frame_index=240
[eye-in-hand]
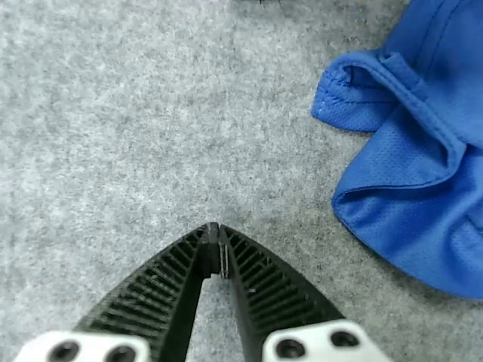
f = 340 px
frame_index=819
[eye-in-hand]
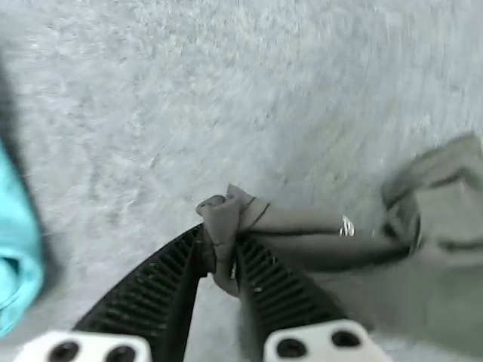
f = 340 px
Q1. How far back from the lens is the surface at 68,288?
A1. 26.9 cm

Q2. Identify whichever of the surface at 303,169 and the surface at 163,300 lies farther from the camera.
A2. the surface at 303,169

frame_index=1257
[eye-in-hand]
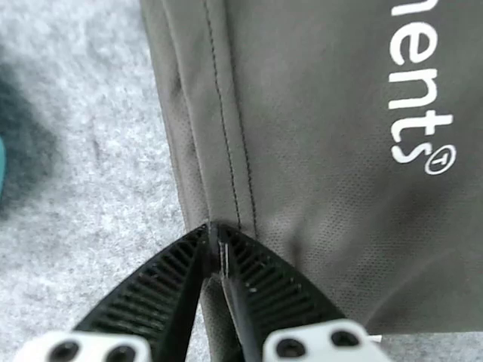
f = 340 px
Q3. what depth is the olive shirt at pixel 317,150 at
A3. 12.0 cm

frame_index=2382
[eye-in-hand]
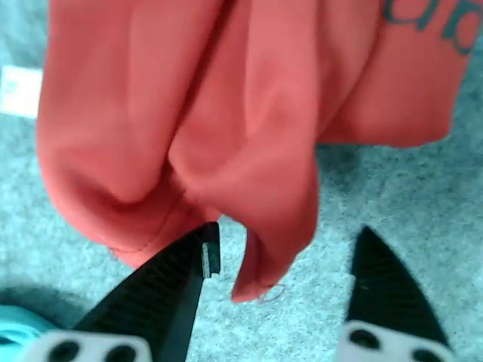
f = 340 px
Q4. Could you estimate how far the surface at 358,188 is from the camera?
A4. 12.9 cm

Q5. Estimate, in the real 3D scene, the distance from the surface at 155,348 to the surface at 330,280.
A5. 9.1 cm

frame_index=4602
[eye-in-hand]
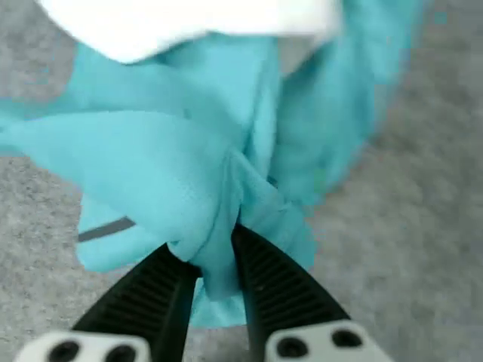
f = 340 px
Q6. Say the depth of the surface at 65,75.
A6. 17.6 cm

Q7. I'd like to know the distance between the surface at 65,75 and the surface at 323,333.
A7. 17.0 cm

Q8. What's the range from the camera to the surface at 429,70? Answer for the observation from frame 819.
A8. 30.2 cm

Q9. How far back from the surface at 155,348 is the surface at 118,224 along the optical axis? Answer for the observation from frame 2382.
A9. 3.0 cm

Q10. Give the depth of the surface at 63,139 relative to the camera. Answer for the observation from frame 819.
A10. 26.9 cm

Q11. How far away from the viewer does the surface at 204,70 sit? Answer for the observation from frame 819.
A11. 28.0 cm

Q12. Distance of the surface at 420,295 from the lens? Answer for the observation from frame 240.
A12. 13.3 cm

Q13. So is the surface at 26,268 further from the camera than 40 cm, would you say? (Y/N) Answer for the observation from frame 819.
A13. N

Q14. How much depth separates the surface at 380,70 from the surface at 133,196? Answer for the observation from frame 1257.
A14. 2.3 cm

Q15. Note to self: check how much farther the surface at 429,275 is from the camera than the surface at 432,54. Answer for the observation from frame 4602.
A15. 4.7 cm

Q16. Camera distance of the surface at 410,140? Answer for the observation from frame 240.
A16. 12.8 cm

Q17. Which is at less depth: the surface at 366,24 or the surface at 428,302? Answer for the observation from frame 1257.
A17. the surface at 366,24

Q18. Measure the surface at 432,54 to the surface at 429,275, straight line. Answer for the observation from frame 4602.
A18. 13.4 cm

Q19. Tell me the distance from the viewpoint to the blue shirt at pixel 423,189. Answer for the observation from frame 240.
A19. 12.7 cm

